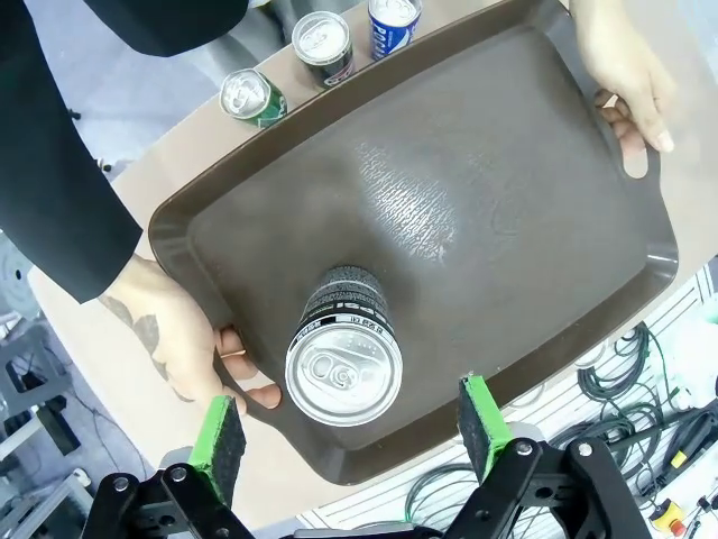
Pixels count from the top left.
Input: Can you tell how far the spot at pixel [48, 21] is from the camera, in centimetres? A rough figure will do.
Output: 120
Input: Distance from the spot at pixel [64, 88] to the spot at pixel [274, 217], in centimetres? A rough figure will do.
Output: 168
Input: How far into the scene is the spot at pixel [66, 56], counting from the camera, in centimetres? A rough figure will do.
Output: 124
